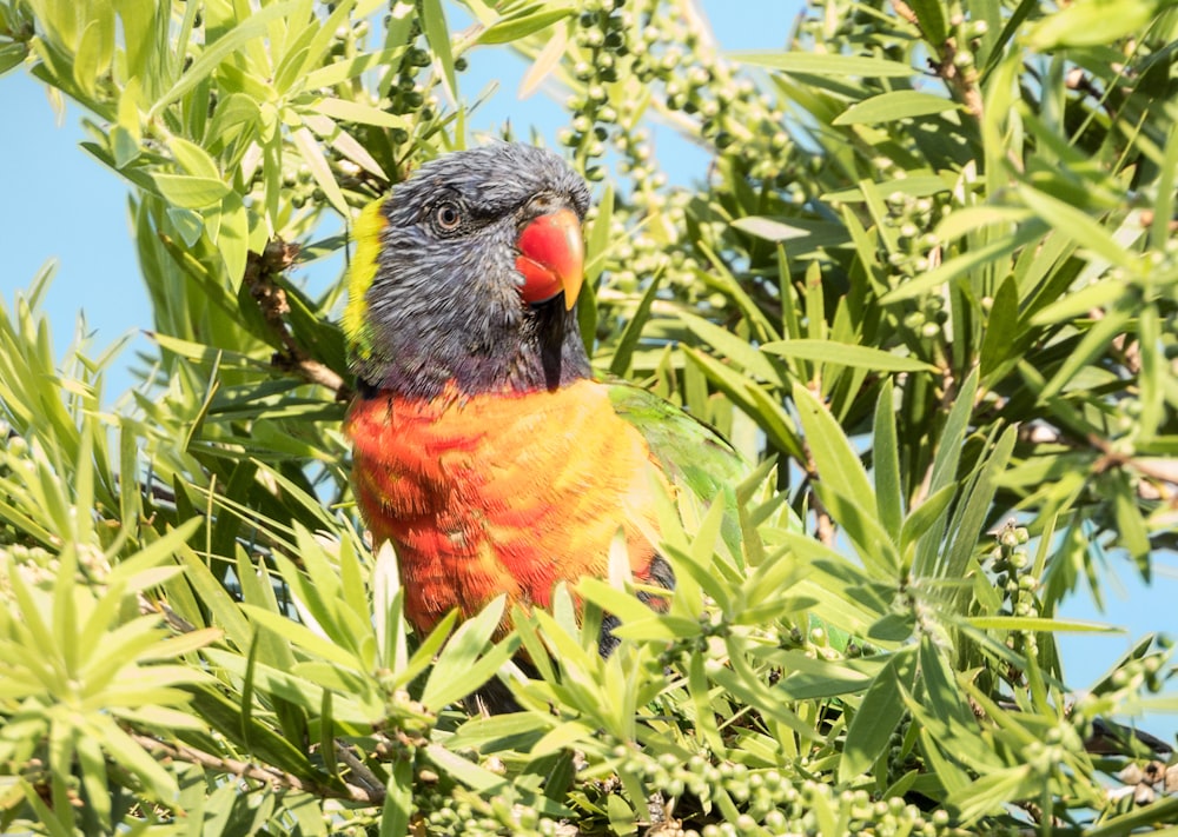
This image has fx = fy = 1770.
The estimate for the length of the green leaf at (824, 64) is 4.0 centimetres.
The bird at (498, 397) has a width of 8.0 centimetres.
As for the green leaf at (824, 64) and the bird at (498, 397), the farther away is the bird.
